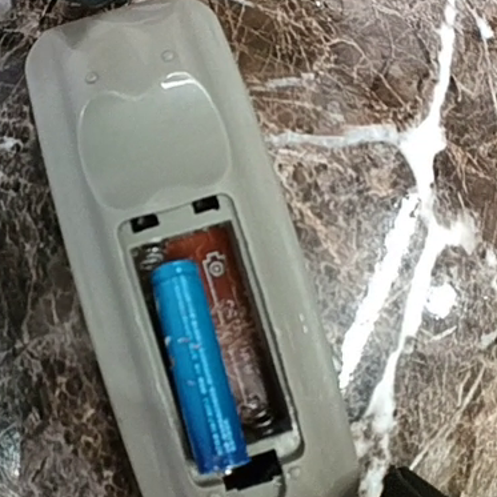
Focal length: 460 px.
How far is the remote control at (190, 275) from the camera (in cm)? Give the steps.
Actual size ≈ 4.6 cm
Endpoints: (82, 309), (299, 243)
Apparent size = √((299 − 82)² + (309 − 243)²) = 227 px
Distance from the camera = focal length × actual size / apparent size = 460 × 4.6 / 227 = 9.3 cm
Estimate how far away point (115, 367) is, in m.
0.091
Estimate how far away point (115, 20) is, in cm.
9.5
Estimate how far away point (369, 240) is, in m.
0.112
